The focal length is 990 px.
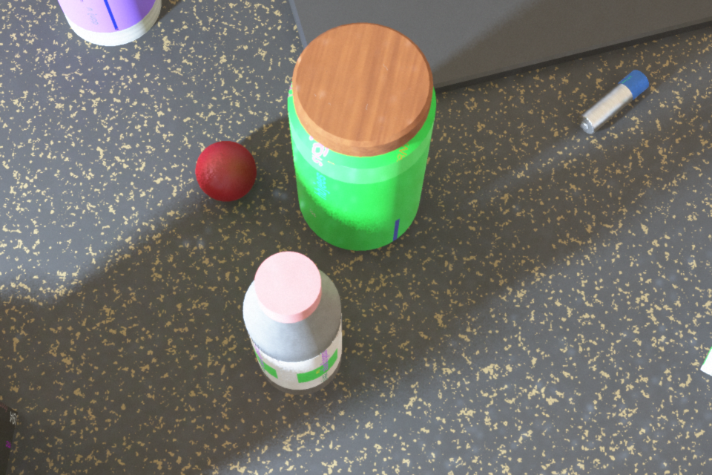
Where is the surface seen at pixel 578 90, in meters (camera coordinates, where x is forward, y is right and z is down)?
(0.630, 0.142, -0.093)

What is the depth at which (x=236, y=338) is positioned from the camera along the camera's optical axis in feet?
1.871

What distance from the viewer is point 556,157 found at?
24.13 inches

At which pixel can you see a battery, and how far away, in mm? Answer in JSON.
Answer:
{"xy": [612, 102], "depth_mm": 611}

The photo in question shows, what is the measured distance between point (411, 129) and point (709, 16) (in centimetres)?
28.1

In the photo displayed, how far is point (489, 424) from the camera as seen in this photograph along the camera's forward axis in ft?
1.818

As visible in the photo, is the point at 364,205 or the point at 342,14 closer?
the point at 364,205

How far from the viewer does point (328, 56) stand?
47.4 centimetres

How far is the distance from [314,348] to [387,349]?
103mm

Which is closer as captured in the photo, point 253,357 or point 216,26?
point 253,357

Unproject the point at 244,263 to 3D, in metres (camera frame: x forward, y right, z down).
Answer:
(0.586, -0.066, 0.015)

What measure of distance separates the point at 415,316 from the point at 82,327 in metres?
0.193

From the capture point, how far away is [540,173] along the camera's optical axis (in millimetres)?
609

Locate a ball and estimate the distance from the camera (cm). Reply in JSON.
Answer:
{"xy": [225, 171], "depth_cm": 57.0}

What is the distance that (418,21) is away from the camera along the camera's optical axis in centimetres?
63.3

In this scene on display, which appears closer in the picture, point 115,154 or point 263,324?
point 263,324

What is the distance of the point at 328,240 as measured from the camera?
1.906ft

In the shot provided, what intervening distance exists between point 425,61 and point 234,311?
0.635 feet

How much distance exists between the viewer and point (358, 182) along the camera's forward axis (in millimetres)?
491
